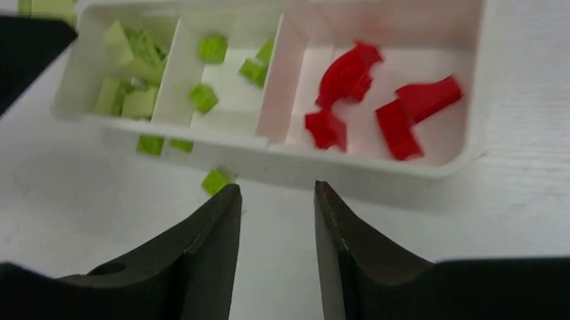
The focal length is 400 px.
How far to the side of the end effector does the white tray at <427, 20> lie? (Unit: metres) Answer: right by 0.082m
How far to the side of the end effector does the small green lego at <204, 96> lie? (Unit: metres) Answer: left by 0.058m
How far to the side of the end effector does the thin green plate brick at <150, 144> lie? (Unit: metres) Answer: left by 0.107m
How far to the side of the end effector does the red lego at <328, 131> lie? (Unit: metres) Answer: right by 0.027m
how much further does the gripper need to advance to be level with the red lego at <328, 131>
(Unit: metres) Answer: 0.072m
